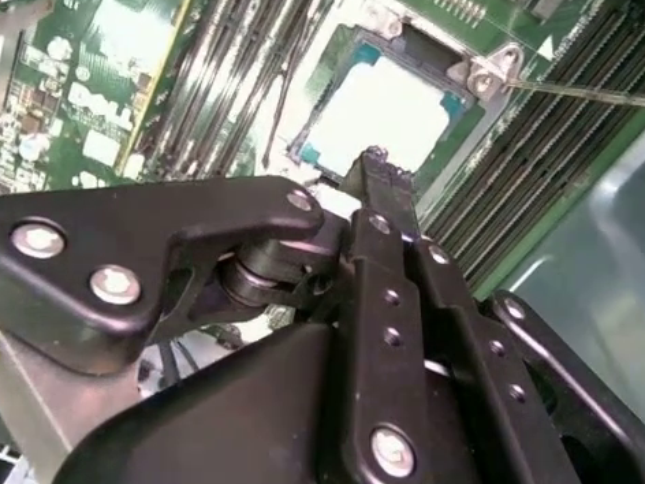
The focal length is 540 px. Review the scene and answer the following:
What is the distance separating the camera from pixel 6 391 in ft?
0.228

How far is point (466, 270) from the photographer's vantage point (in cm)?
24.7

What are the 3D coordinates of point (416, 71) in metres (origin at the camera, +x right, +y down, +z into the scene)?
(0.035, -0.063, 0.198)

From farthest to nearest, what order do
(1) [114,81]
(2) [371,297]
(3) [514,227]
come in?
(3) [514,227] → (1) [114,81] → (2) [371,297]

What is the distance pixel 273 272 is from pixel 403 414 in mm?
49

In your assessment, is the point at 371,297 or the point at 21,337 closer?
the point at 21,337

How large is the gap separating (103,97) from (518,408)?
0.197 meters

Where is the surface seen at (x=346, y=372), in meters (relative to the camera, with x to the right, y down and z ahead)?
(0.003, 0.017, 0.073)

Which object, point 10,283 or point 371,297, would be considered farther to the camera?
point 371,297

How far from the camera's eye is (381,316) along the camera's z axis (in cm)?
8.7

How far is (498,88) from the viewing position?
201 millimetres

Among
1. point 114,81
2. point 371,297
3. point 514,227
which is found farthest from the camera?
point 514,227

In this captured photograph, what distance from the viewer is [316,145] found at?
0.213 metres

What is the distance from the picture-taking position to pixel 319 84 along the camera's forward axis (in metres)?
0.206

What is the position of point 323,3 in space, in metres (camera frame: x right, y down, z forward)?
(0.000, -0.084, 0.189)

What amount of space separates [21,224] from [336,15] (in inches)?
5.92

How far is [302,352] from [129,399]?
0.025m

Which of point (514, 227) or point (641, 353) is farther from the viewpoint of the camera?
point (514, 227)

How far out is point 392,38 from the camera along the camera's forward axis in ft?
0.636

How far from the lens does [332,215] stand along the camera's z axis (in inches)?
5.08

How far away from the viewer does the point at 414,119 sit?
0.668 feet

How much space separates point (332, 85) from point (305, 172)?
0.038m

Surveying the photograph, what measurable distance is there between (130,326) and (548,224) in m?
0.206
